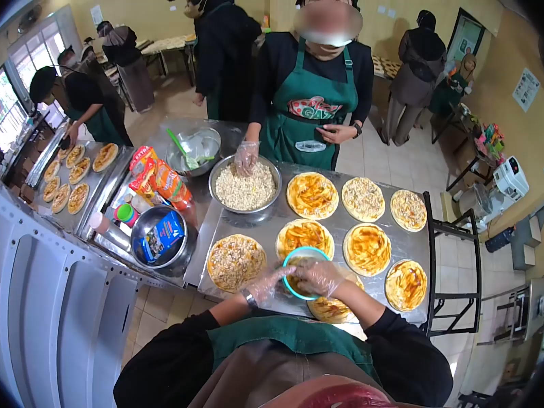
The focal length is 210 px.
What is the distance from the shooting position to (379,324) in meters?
0.354

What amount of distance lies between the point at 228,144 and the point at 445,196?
225.2cm

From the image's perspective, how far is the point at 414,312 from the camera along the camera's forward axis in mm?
584

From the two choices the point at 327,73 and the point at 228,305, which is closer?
the point at 228,305

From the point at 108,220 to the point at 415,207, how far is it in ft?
4.062

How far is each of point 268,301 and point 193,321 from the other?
18.6 centimetres

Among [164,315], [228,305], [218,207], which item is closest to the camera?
[228,305]

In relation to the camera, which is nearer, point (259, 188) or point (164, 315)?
point (259, 188)

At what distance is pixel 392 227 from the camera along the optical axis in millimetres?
753

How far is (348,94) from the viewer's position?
2.019 feet

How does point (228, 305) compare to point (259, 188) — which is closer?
point (228, 305)

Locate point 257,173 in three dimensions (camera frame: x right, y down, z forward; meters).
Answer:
(-0.055, -0.119, 0.809)

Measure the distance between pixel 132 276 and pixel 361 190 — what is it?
0.933 metres

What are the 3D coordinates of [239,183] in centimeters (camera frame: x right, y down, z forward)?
(-12.3, -7.7, 78.4)

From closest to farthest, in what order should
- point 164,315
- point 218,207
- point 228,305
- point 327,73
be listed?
point 228,305 → point 327,73 → point 218,207 → point 164,315

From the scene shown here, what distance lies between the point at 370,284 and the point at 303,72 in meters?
0.774

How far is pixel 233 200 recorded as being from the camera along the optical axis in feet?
2.489

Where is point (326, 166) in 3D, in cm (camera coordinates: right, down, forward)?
(25.5, -17.8, 94.8)

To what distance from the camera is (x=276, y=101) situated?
28.36 inches

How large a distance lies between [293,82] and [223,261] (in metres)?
0.639

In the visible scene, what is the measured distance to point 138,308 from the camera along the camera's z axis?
1235mm

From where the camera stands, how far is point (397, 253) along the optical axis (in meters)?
0.705

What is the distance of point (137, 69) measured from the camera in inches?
77.86
